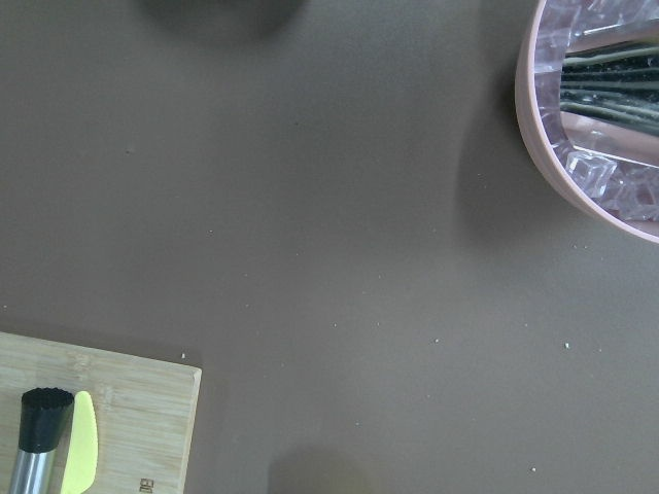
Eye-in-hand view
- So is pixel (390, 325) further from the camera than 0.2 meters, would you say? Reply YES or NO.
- YES
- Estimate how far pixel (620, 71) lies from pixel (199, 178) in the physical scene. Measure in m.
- Around 0.280 meters.
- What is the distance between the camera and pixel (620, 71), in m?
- Depth: 0.263 meters.
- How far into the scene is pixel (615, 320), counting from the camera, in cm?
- Roughly 36.2 centimeters.
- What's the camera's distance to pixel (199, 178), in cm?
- The depth is 35.8 centimeters.
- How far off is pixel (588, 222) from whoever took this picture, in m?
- I'd estimate 0.358 meters.
